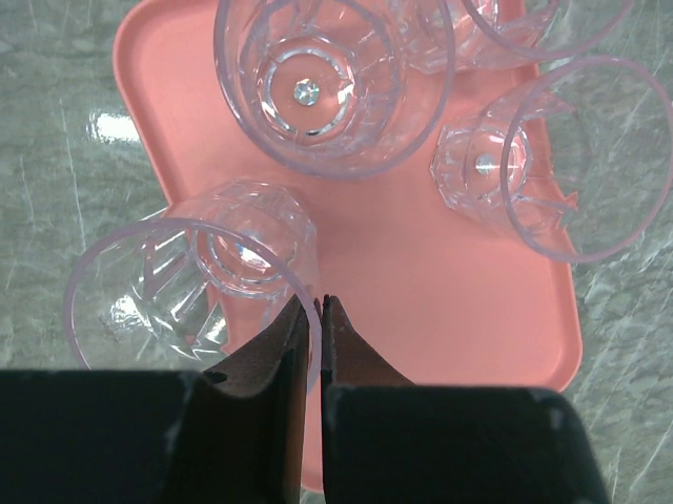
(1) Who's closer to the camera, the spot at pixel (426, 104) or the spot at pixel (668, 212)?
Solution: the spot at pixel (426, 104)
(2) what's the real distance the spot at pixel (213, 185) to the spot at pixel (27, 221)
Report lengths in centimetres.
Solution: around 9.7 centimetres
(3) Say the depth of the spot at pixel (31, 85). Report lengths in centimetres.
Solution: around 19.9 centimetres
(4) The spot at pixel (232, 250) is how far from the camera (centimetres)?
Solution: around 21.4 centimetres
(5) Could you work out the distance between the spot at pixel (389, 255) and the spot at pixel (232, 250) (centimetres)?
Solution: around 9.6 centimetres
